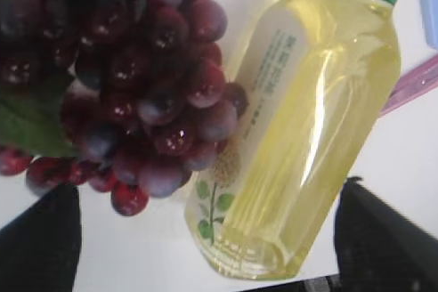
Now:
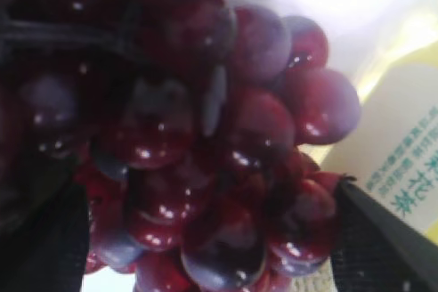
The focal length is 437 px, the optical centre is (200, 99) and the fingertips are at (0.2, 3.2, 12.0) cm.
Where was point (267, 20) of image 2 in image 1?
out of view
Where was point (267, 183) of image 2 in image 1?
[182, 66]
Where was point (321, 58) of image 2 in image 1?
out of view
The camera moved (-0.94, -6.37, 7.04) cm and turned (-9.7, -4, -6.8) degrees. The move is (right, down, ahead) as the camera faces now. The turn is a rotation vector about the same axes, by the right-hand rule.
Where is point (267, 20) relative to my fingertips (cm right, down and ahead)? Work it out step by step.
Match in image 1: out of view, so can't triangulate
Depth by eye ~ 10.2 cm
Right of the camera = (x - centre x) * depth / focal length = (267 - 200) * 10.2 / 437 = 1.6 cm
Down from the camera = (y - centre y) * depth / focal length = (20 - 99) * 10.2 / 437 = -1.8 cm
From the fingertips = (right, down, depth) - fingertips = (1.6, -1.8, 10.2) - (0.2, 3.2, 12.0) = (1.4, -5.0, -1.8) cm
Between the fingers? no
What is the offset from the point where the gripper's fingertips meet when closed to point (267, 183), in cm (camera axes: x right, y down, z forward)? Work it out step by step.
Match in image 1: (182, 66)
Lens distortion: small
With the camera's turn undone = (182, 66) rotated by (9.7, 4, 6.8) degrees = (221, -10)
Parallax in y = -10 - 183 = -193 px
Pixels from centre = -10 - 99 = -109 px
Depth = (focal length * move down - pixels from centre * move ahead) / parallax = (437 * (-6.37) - (-109) * 7.04) / (-193) = (-2783.69 - (-767.36)) / (-193) = -2016.33 / (-193) = 10.4 cm
Right of the camera = (x - centre x) * depth / focal length = (267 - 200) * 10.4 / 437 = 1.6 cm
Down from the camera = (y - centre y) * depth / focal length = (183 - 99) * 10.4 / 437 = 2.0 cm
From the fingertips = (right, down, depth) - fingertips = (1.6, 2.0, 10.4) - (0.2, 3.2, 12.0) = (1.4, -1.2, -1.6) cm
Between the fingers? maybe
